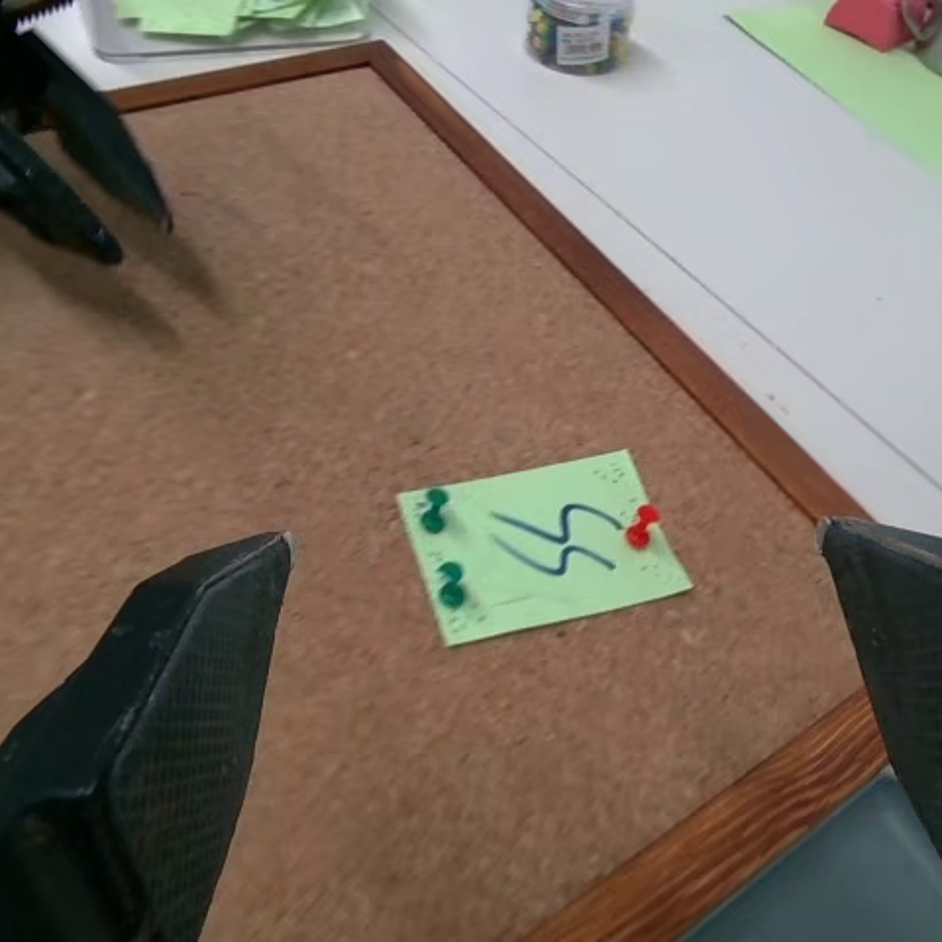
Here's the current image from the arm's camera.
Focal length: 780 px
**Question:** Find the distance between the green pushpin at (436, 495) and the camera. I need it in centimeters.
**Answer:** 22.3 centimeters.

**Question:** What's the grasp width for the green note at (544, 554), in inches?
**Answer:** 2.6 inches.

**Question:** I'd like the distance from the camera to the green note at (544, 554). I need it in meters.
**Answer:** 0.227 meters.

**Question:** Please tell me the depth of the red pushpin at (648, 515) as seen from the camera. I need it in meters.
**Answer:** 0.224 meters.

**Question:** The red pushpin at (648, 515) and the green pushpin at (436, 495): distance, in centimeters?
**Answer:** 6.1 centimeters.

